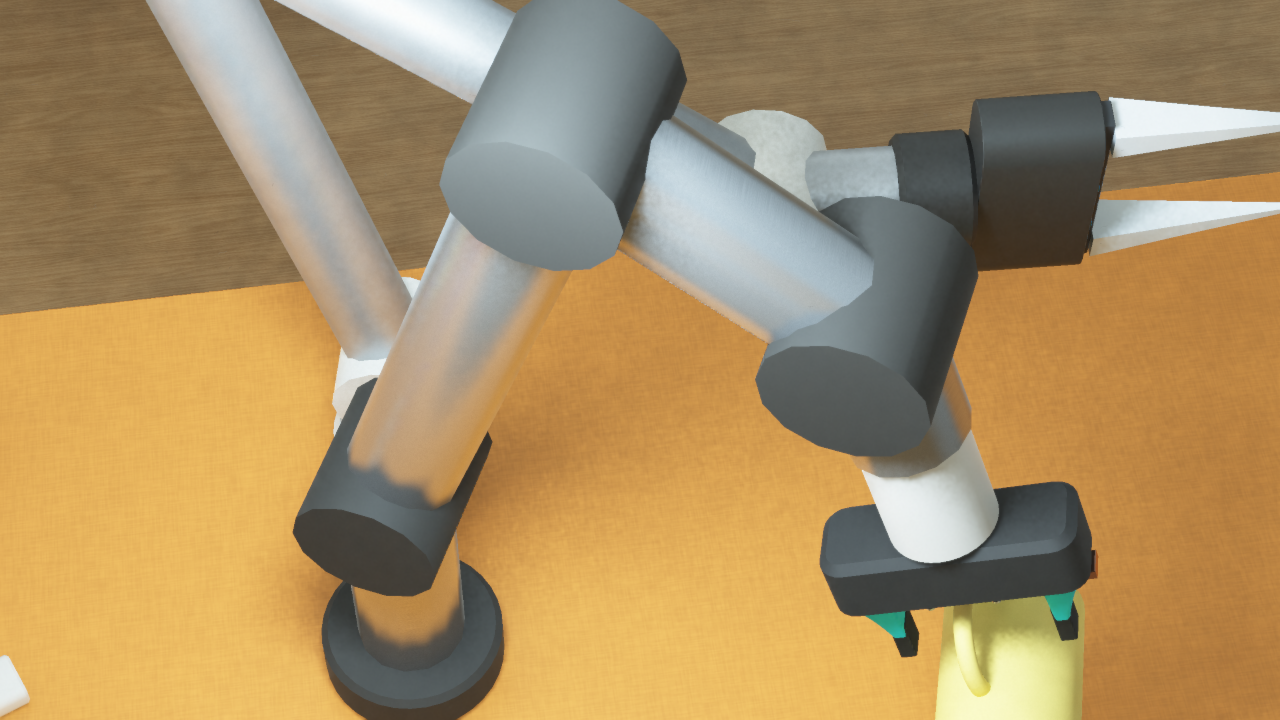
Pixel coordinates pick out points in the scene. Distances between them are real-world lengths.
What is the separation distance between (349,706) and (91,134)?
3.923 feet

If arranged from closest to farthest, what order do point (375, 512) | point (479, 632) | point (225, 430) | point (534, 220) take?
point (534, 220) < point (375, 512) < point (479, 632) < point (225, 430)

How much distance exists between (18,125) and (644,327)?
1.108 metres

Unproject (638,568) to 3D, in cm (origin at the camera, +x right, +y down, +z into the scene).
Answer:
(-0.1, 13.0, 162.5)

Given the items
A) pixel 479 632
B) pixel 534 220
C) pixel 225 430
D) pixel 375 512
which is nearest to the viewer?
pixel 534 220

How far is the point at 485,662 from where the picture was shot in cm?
154.8

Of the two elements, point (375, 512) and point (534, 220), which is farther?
point (375, 512)

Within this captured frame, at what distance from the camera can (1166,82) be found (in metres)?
2.661

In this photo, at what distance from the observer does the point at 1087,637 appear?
5.246 feet

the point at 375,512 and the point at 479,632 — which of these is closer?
the point at 375,512

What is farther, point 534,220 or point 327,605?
point 327,605

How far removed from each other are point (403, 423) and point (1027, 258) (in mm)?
353

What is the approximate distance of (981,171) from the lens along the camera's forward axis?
1335 mm

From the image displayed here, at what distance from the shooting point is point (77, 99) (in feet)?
8.655

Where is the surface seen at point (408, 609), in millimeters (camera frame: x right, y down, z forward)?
(-132, 142, 1484)

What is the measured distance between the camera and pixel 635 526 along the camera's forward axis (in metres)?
1.642

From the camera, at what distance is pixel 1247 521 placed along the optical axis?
64.87 inches

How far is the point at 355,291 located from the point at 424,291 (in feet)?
0.845

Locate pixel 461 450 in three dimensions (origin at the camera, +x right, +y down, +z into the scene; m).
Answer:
(-0.092, 0.046, 1.335)

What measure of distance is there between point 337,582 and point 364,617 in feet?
0.361

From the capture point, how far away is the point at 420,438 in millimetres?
1320

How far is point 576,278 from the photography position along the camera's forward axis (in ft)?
5.755

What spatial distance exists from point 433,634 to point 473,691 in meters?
0.054
